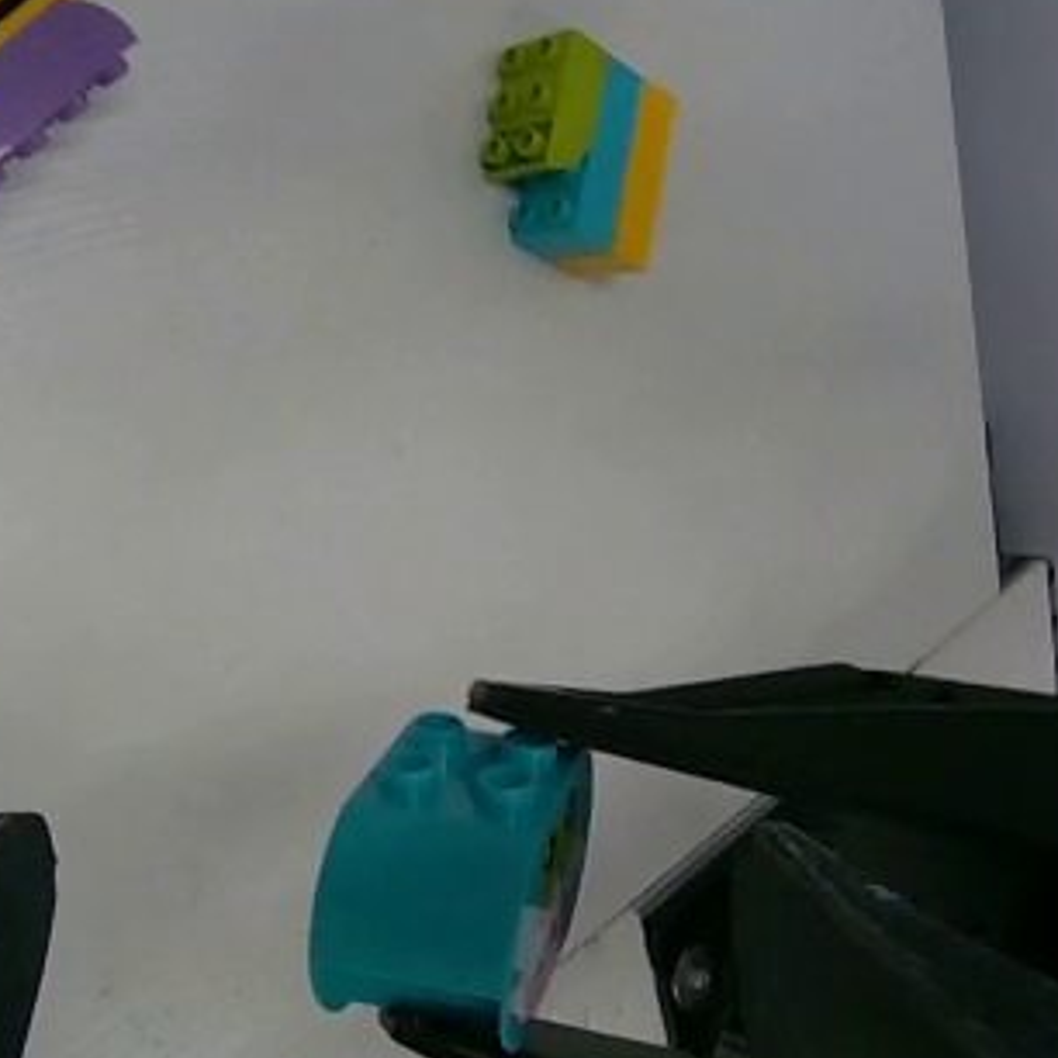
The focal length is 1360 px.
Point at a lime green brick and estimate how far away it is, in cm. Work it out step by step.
Position in the image: (541, 115)
Edges: (533, 173), (557, 33)
Span in the image = √((557 - 533)² + (173 - 33)²) = 142 px
Physical span ≈ 4.6 cm
Depth = focal length × physical span / span in the image = 1360 × 4.6 / 142 = 44.1 cm
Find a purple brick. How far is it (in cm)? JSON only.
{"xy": [36, 84], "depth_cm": 32.5}
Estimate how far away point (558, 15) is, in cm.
48.0
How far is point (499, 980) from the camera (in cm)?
19.9
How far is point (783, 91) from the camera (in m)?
0.574
